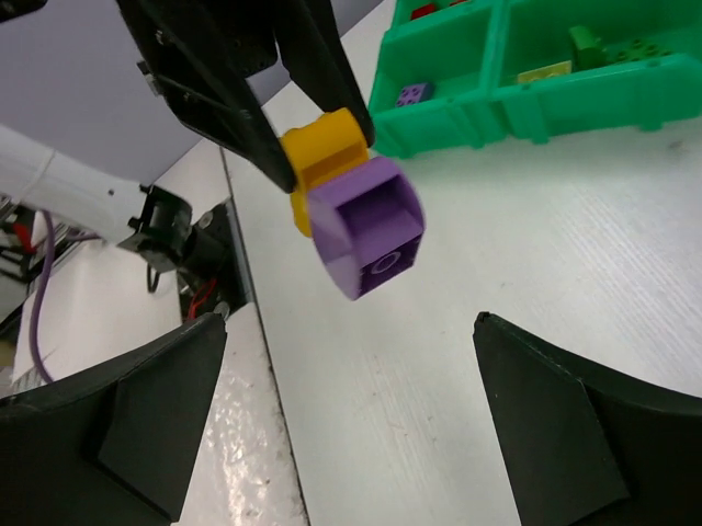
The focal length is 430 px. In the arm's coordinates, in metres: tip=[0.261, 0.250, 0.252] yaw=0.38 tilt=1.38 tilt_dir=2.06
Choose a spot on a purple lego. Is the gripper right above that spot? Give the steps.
Purple lego: at (366, 218)
Where the gripper would land: (513, 417)
Gap right in the image ≈ 0.009 m, ignoring height (the point only appears left of the landing spot because of the viewpoint)
Gap up in the image ≈ 0.039 m
Image right, in the arm's axes = (cos(yaw), sin(yaw)) = (cos(0.38), sin(0.38)) = (0.929, 0.371)
Image up, in the arm's axes = (-sin(yaw), cos(yaw)) = (-0.371, 0.929)
Move = gap right × image right + gap up × image up = 0.009 × (0.929, 0.371) + 0.039 × (-0.371, 0.929) = (-0.006, 0.040) m
Goal = tip + move = (0.261, 0.250) + (-0.006, 0.040) = (0.255, 0.290) m
Distance to move = √((-0.006)² + 0.040²) = 0.040 m
Lined up (within 0.02 m)? 0.040 ≥ 0.02, so no
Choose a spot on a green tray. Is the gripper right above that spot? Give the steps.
Green tray: at (472, 48)
Where the gripper would land: (513, 417)
Gap right in the image ≈ 0.033 m, ignoring height (the point only appears left of the landing spot because of the viewpoint)
Gap up in the image ≈ 0.368 m
Image right, in the arm's axes = (cos(yaw), sin(yaw)) = (cos(0.38), sin(0.38)) = (0.929, 0.371)
Image up, in the arm's axes = (-sin(yaw), cos(yaw)) = (-0.371, 0.929)
Move = gap right × image right + gap up × image up = 0.033 × (0.929, 0.371) + 0.368 × (-0.371, 0.929) = (-0.106, 0.354) m
Goal = tip + move = (0.261, 0.250) + (-0.106, 0.354) = (0.155, 0.604) m
Distance to move = √((-0.106)² + 0.354²) = 0.370 m
Lined up (within 0.02 m)? 0.370 ≥ 0.02, so no
